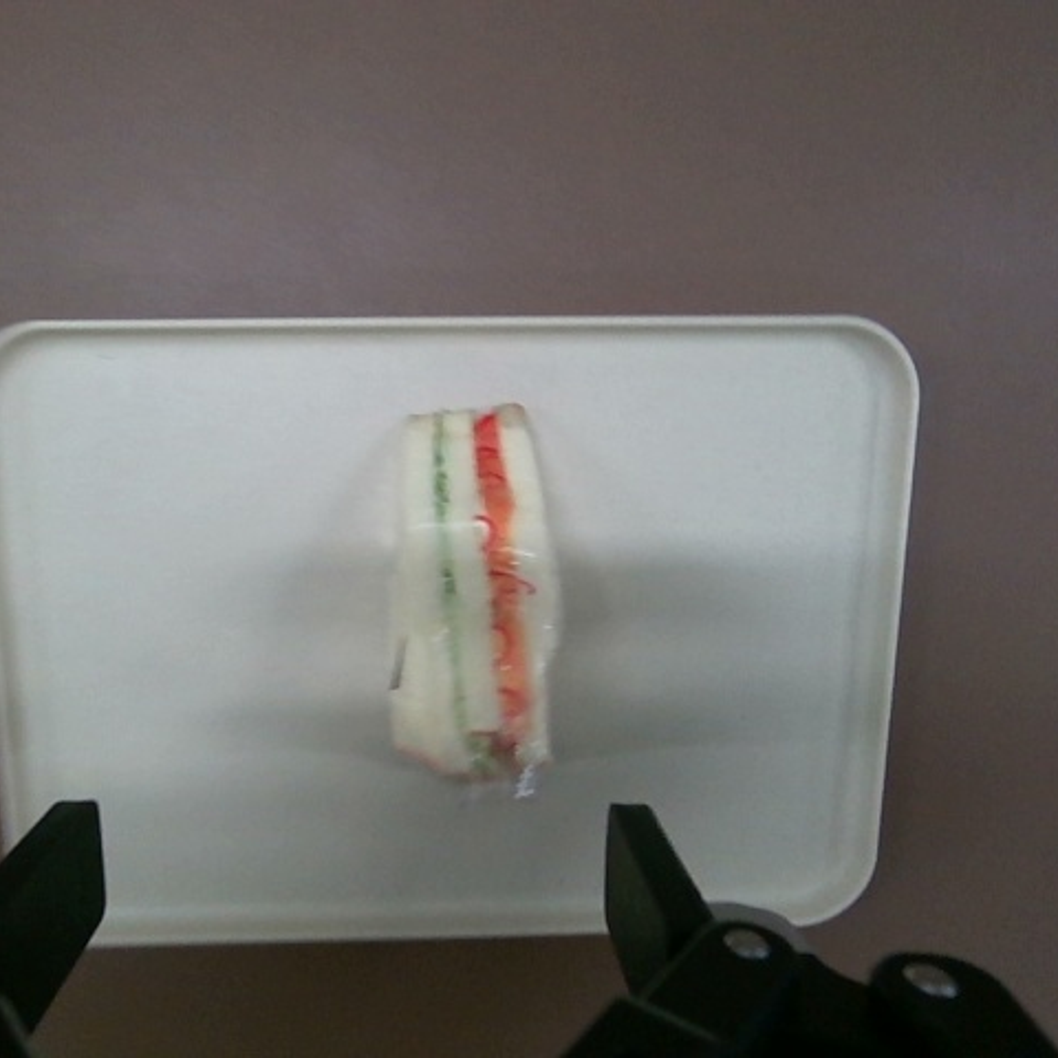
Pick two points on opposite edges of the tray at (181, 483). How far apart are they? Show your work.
Real size: about 26.6 cm
Opposite edges: (437, 321), (443, 936)
Size in the image = sqrt((443 - 437)^2 + (936 - 321)^2) = 615 px
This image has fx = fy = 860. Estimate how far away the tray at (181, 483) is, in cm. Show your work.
Depth = focal length * real size / size in the image = 860 * 26.6 / 615 = 37.2 cm
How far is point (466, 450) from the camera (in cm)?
33.3
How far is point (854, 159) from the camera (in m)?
0.329
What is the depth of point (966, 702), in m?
0.367
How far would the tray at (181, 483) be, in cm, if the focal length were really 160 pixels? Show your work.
Depth = focal length * real size / size in the image = 160 * 26.6 / 615 = 6.9 cm
